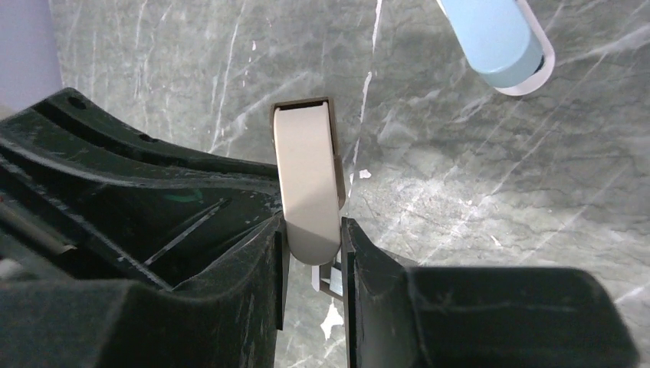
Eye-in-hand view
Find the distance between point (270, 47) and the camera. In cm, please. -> 24.0
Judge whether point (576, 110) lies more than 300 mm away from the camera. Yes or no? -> No.
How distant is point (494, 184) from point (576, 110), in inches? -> 1.9
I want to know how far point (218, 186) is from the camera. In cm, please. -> 15.3
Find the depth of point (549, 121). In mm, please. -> 153
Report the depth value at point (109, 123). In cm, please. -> 15.8
